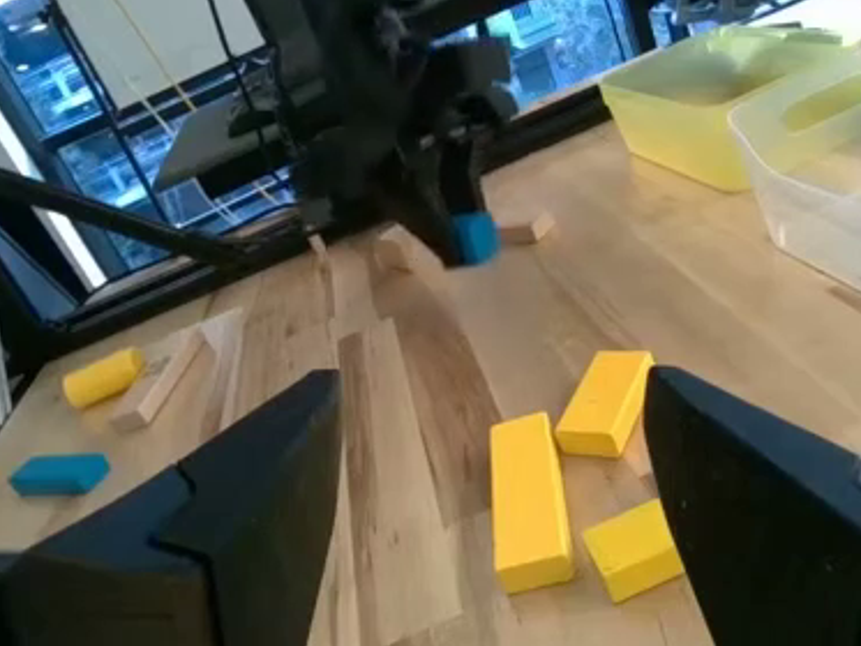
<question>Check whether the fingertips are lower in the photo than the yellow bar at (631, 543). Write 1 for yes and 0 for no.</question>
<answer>0.</answer>
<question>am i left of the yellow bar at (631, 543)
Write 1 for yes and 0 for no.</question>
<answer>1</answer>
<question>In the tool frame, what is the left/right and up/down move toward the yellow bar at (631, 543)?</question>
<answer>Go 0.061 meters right and 0.132 meters down.</answer>
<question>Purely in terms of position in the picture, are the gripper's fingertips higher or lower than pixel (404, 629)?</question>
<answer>The gripper's fingertips are higher in the picture.</answer>
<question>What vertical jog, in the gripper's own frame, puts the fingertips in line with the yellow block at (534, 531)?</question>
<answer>It's 0.147 meters down.</answer>
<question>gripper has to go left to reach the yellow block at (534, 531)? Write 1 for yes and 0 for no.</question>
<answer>0</answer>
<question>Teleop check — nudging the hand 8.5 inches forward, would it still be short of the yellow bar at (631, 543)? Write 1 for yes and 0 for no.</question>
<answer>0</answer>
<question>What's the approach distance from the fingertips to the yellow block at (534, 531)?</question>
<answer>I'd say 0.147 meters.</answer>
